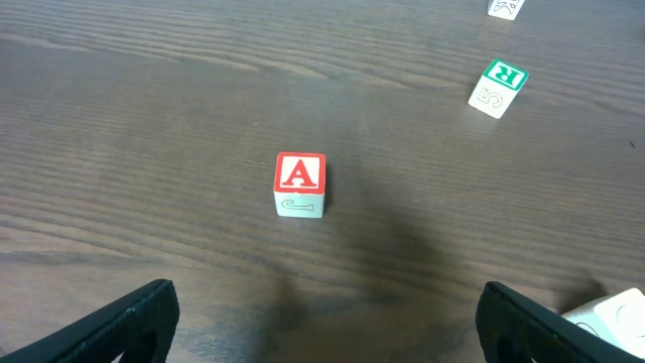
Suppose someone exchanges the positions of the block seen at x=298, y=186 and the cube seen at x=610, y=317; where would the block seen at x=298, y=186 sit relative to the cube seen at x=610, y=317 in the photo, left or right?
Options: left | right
right
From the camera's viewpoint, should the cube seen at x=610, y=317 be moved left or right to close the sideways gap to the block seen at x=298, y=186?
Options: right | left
left
